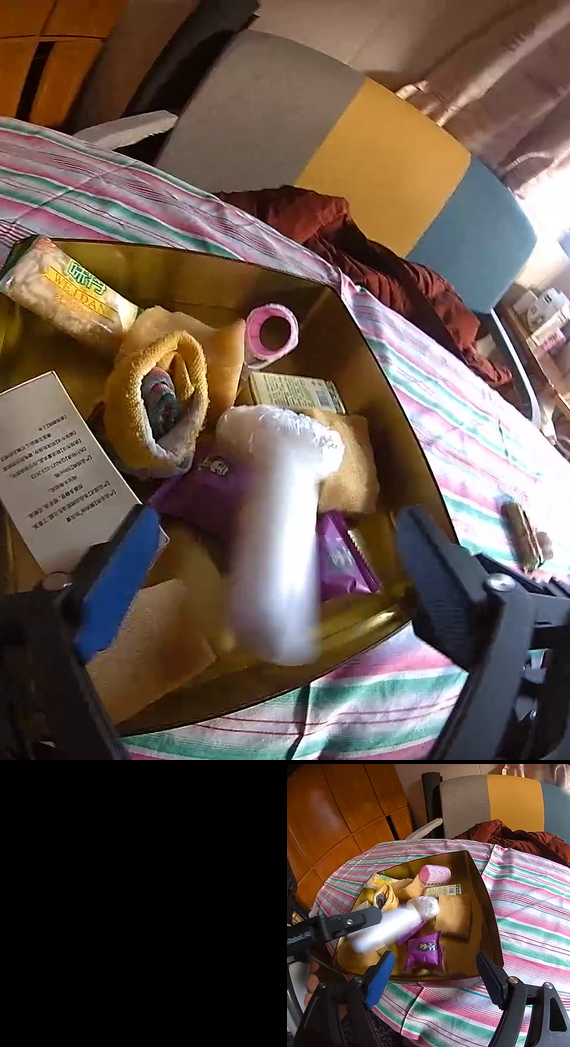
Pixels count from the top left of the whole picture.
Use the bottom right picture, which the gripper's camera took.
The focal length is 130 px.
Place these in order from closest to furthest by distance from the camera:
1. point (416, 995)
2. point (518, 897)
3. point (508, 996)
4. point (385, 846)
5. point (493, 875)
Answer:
1. point (508, 996)
2. point (416, 995)
3. point (518, 897)
4. point (493, 875)
5. point (385, 846)

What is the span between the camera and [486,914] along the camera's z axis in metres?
0.207

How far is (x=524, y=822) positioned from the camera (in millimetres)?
565

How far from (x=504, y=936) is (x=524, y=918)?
60 mm

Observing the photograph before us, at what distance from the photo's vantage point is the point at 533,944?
0.523 ft

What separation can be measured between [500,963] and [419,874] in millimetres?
216

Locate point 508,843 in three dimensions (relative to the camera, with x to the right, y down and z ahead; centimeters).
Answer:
(30.1, -24.6, 40.6)

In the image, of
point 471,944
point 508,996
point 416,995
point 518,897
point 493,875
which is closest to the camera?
point 508,996

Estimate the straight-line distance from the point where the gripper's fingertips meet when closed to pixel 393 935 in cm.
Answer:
7.6

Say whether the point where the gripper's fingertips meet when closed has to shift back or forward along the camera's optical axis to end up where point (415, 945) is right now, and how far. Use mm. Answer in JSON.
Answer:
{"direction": "forward", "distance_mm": 52}

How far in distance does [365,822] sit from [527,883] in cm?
115.0

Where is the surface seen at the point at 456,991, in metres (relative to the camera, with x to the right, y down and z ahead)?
(0.038, 0.117, 0.154)

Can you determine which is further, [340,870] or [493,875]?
[340,870]

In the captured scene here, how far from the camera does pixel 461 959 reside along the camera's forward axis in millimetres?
187

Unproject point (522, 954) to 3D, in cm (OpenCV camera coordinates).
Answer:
(14.2, 7.2, 15.6)

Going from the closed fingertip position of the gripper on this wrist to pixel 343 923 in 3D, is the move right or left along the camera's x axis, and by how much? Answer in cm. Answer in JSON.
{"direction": "left", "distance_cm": 7.8}

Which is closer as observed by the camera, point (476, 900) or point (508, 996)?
point (508, 996)

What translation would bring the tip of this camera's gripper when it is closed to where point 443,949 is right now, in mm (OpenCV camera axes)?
(16, 24, 80)

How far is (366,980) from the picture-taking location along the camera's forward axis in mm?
71

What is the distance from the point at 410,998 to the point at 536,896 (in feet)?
1.005

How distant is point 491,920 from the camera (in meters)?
0.173

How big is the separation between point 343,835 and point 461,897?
0.993 meters

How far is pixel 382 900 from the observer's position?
9.21 inches

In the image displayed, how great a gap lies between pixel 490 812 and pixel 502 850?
56.4cm

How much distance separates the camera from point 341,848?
2.491ft

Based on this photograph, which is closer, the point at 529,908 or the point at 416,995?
the point at 416,995

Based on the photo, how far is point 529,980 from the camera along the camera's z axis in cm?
12.7
